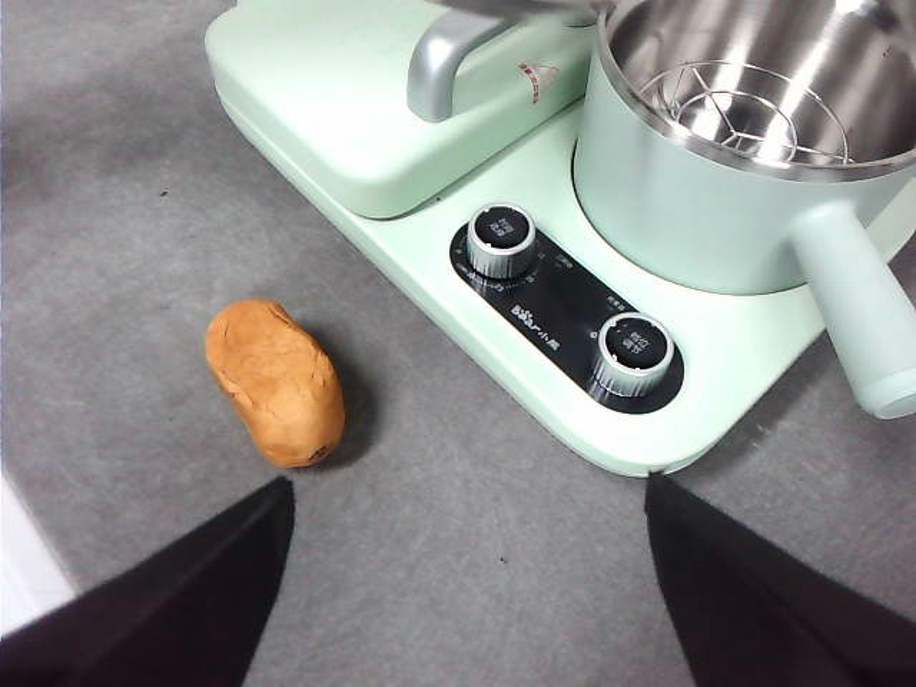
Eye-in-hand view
How much further along its pointing direction must the tool tip go to reach the level of the pot handle near x=869, y=315? Answer in centimetres. Round it. Answer in JSON. -> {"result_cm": 12}
Suppose you drive the end effector forward by 8 centimetres. Would you still come up short of the potato? Answer in JSON. -> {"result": true}
What's the horizontal offset of the potato from the tool tip in this view? Answer in centimetres. Round it. Answer in JSON. Use signs: + is right. -> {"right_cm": -9}
left or right of the jaws: the pot handle near x=869, y=315
Answer in JSON. -> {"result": "right"}
